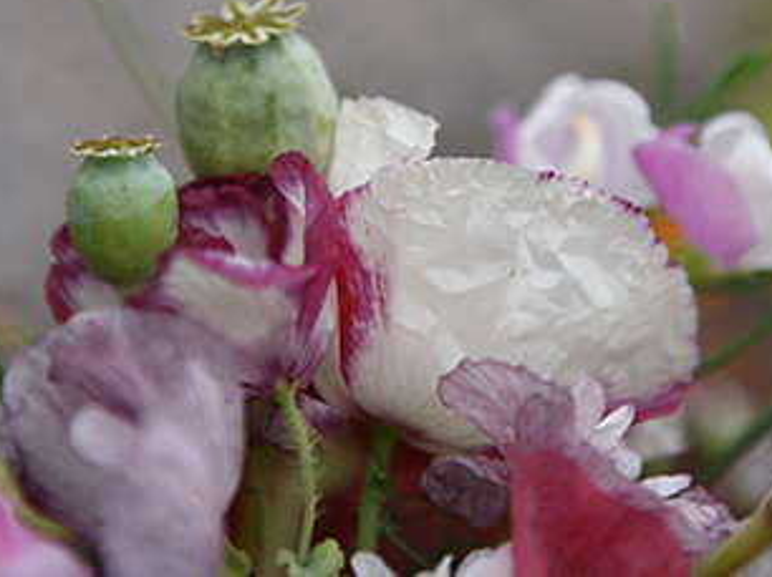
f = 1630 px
**Question:** I need to know if pixel <412, 409> is closer than 0.4 metres to the camera. Return JSON.
**Answer:** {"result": true}

**Question:** What's the distance to the poppy seed pod at pixel <253, 91> from the camera position (meters)? Return JSON.
**Answer:** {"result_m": 0.288}

**Question:** Can you estimate how far pixel <591, 230> is from the poppy seed pod at pixel <253, 91> (meters)? Return JSON.
**Answer:** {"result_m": 0.066}

**Question:** What depth does the camera see pixel <235, 233> at (meters)? Return JSON.
**Answer:** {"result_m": 0.279}

**Question:** What's the distance from my viewpoint to pixel <251, 306> (meters)? Return JSON.
**Answer:** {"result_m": 0.255}

**Question:** What depth does the camera see pixel <591, 230> at (meters)? Return JSON.
**Answer:** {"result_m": 0.270}

